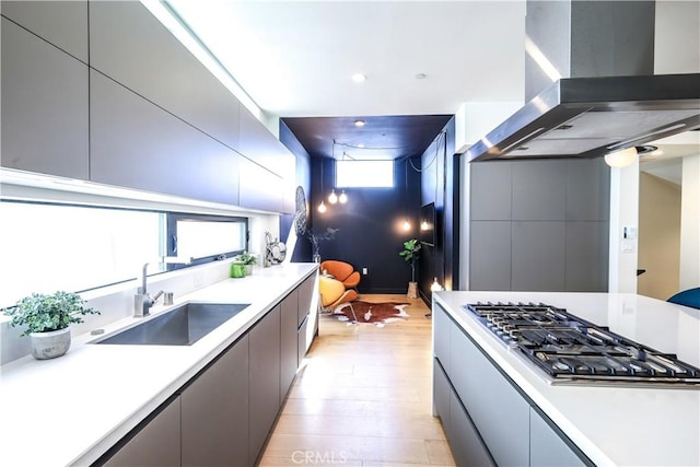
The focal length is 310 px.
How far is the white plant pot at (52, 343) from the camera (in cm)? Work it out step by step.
Endpoints: (30, 347), (70, 341)
True size ≈ 14.1 cm
Size in pixels = √((70 - 30)² + (347 - 341)²) = 40 px
Distance from the camera = focal length · true size / size in pixels = 310 · 14.1 / 40 = 109.3 cm
